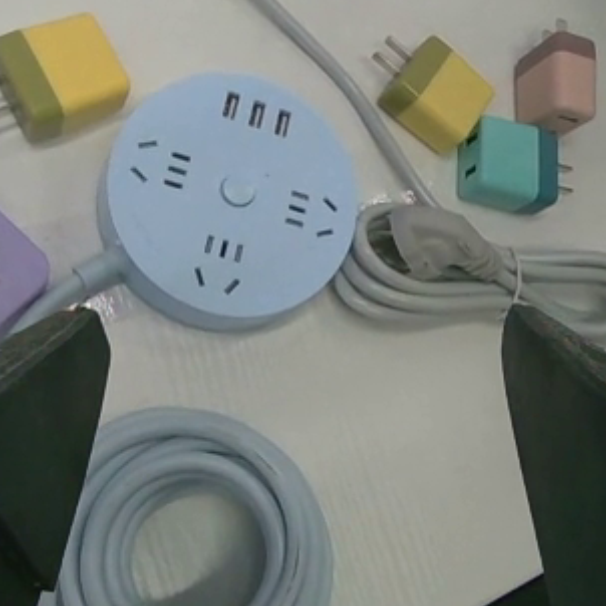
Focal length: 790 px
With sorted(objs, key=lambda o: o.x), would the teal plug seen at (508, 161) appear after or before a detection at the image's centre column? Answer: after
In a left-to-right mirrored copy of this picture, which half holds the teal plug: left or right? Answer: left
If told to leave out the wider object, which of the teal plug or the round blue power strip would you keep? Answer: the teal plug
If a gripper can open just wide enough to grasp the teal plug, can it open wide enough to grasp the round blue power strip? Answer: no
